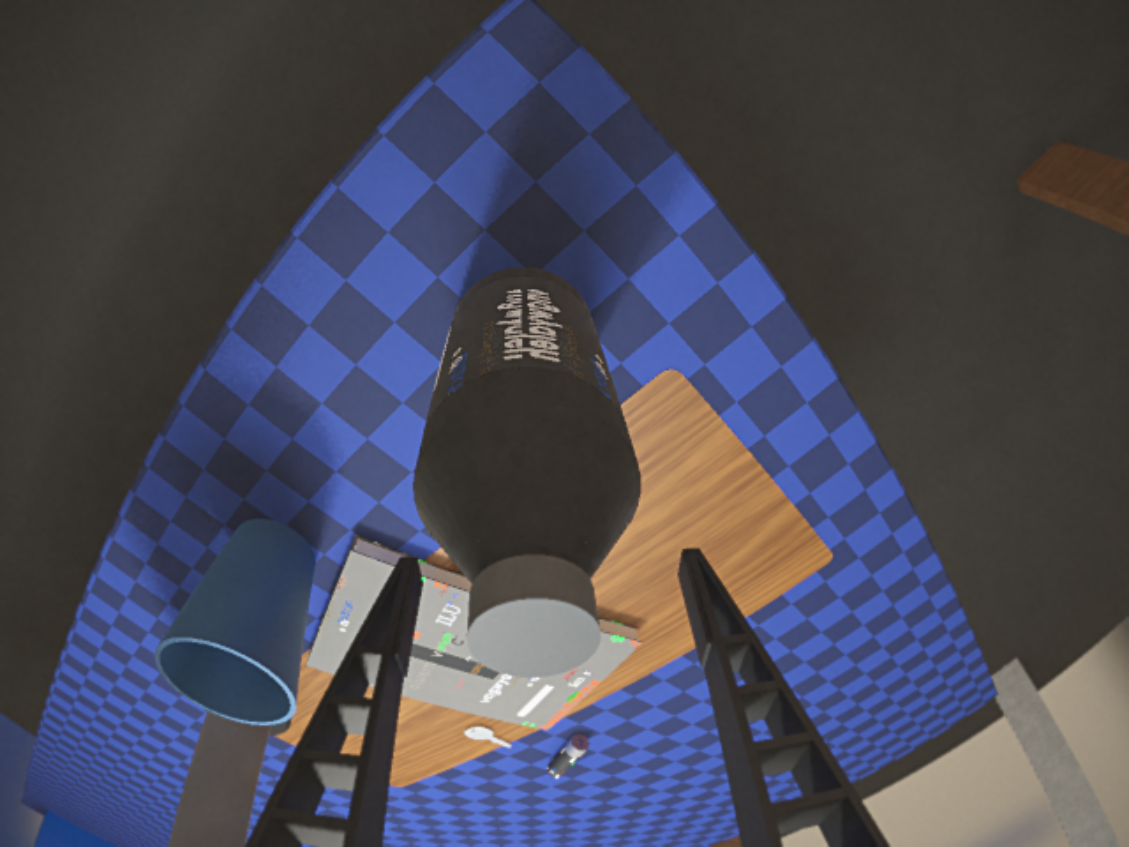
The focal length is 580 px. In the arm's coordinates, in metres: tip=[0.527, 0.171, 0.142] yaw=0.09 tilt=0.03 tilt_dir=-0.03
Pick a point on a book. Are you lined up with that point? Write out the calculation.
Book: pixel (447, 650)
Going straight down, the gripper lands at: (541, 457)
Offset right in the image ≈ -0.068 m
Offset up in the image ≈ -0.219 m
Image right, in the arm's axes = (cos(yaw), sin(yaw)) = (cos(0.09), sin(0.09)) = (0.996, 0.090)
Image up, in the arm's axes = (-sin(yaw), cos(yaw)) = (-0.090, 0.996)
Move = offset right × image right + offset up × image up = -0.068 × (0.996, 0.090) + (-0.219) × (-0.090, 0.996) = (-0.048, -0.224) m
New position = tip + move = (0.527, 0.171) + (-0.048, -0.224) = (0.479, -0.053) m
Length of the move = √((-0.048)² + (-0.224)²) = 0.229 m
Lined up (within 0.02 m)? 0.229 ≥ 0.02, so no
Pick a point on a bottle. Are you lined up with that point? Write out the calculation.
Bottle: pixel (526, 470)
Going straight down, the gripper lands at: (541, 457)
Offset right in the image ≈ -0.004 m
Offset up in the image ≈ 0.021 m, after correcting for the viewing angle (in raw pixels, the point is below the landing spot)
Image right, in the arm's axes = (cos(yaw), sin(yaw)) = (cos(0.09), sin(0.09)) = (0.996, 0.090)
Image up, in the arm's axes = (-sin(yaw), cos(yaw)) = (-0.090, 0.996)
Move = offset right × image right + offset up × image up = -0.004 × (0.996, 0.090) + 0.021 × (-0.090, 0.996) = (-0.006, 0.021) m
New position = tip + move = (0.527, 0.171) + (-0.006, 0.021) = (0.521, 0.192) m
Length of the move = √((-0.006)² + 0.021²) = 0.022 m
Lined up (within 0.02 m)? 0.022 ≥ 0.02, so no
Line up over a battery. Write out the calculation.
Battery: pixel (568, 756)
Going straight down, the gripper lands at: (541, 457)
Offset right in the image ≈ 0.014 m
Offset up in the image ≈ -0.395 m
Image right, in the arm's axes = (cos(yaw), sin(yaw)) = (cos(0.09), sin(0.09)) = (0.996, 0.090)
Image up, in the arm's axes = (-sin(yaw), cos(yaw)) = (-0.090, 0.996)
Move = offset right × image right + offset up × image up = 0.014 × (0.996, 0.090) + (-0.395) × (-0.090, 0.996) = (0.049, -0.392) m
New position = tip + move = (0.527, 0.171) + (0.049, -0.392) = (0.576, -0.221) m
Length of the move = √(0.049² + (-0.392)²) = 0.395 m
Lined up before moving (within 0.02 m)? 0.395 ≥ 0.02, so no
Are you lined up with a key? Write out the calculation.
Key: pixel (484, 734)
Going straight down, the gripper lands at: (541, 457)
Offset right in the image ≈ -0.060 m
Offset up in the image ≈ -0.368 m
Image right, in the arm's axes = (cos(yaw), sin(yaw)) = (cos(0.09), sin(0.09)) = (0.996, 0.090)
Image up, in the arm's axes = (-sin(yaw), cos(yaw)) = (-0.090, 0.996)
Move = offset right × image right + offset up × image up = -0.060 × (0.996, 0.090) + (-0.368) × (-0.090, 0.996) = (-0.027, -0.372) m
New position = tip + move = (0.527, 0.171) + (-0.027, -0.372) = (0.500, -0.201) m
Length of the move = √((-0.027)² + (-0.372)²) = 0.373 m
Lined up (within 0.02 m)? 0.373 ≥ 0.02, so no
